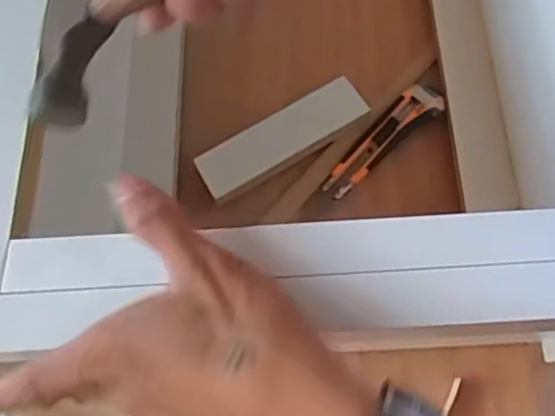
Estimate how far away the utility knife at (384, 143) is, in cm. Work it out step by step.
Edge pixels: (320, 189), (436, 92)
Physical size across the line of sight ≈ 14.8 cm
Size in the image = √((436 - 320)² + (189 - 92)²) = 151 px
Focal length ≈ 620 px
Depth = focal length · physical size / size in the image = 620 · 14.8 / 151 = 60.8 cm
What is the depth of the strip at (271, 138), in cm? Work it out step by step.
Edge pixels: (203, 184), (361, 95)
Physical size across the line of sight ≈ 17.6 cm
Size in the image = √((361 - 203)² + (184 - 95)²) = 181 px
Depth = focal length · physical size / size in the image = 620 · 17.6 / 181 = 60.3 cm
